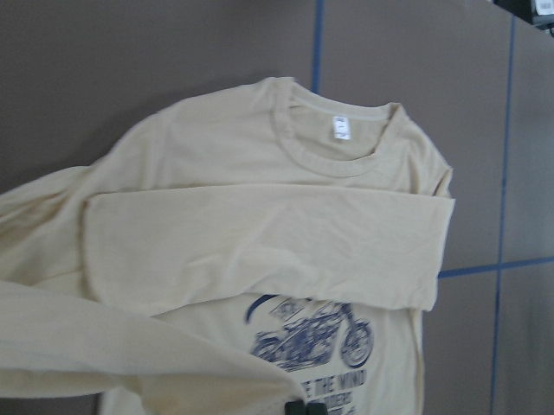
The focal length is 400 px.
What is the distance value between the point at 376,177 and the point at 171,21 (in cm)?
26.1

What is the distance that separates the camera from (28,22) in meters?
0.269

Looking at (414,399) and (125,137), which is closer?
(125,137)

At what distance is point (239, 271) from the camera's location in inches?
14.01

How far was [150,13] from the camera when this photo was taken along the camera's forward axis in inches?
12.33

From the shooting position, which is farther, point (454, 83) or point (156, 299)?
point (454, 83)

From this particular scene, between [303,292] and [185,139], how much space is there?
18.0 cm

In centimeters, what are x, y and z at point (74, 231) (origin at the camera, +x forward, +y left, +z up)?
(28.8, 14.5, -1.5)

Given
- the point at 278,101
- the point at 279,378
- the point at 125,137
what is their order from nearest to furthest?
the point at 279,378
the point at 125,137
the point at 278,101

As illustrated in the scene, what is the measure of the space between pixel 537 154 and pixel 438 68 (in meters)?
0.284

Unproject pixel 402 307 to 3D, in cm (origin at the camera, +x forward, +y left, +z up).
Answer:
(47.0, -14.6, -11.4)

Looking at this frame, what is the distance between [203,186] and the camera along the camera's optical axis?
0.339 m

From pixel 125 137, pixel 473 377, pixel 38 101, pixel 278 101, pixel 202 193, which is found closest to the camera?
pixel 38 101

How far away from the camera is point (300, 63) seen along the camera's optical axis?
15.50 inches

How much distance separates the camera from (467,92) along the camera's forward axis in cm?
54.8

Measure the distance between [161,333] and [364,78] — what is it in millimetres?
353

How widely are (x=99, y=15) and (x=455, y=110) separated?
43.8 centimetres

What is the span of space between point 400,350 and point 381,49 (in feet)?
1.144

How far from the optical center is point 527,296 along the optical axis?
654 millimetres

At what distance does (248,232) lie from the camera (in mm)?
359

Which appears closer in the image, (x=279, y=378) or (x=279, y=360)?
(x=279, y=378)

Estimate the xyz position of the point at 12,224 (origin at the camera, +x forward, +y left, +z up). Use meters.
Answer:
(0.267, 0.176, -0.010)

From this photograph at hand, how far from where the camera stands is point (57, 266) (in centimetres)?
28.2
